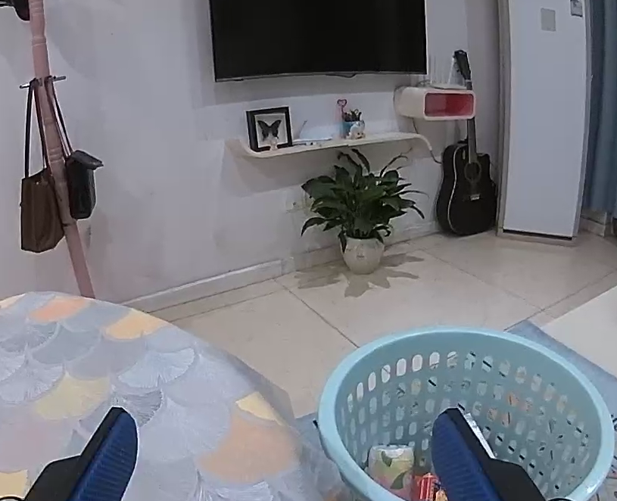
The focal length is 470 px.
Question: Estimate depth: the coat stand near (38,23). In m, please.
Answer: 1.152 m

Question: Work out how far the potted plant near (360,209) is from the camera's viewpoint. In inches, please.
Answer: 76.3 in

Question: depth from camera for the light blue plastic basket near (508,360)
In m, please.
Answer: 0.455 m

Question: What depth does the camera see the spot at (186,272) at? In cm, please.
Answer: 189.8 cm

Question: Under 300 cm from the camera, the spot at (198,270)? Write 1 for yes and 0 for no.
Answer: 1

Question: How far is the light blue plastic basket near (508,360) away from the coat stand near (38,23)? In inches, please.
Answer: 59.3 in

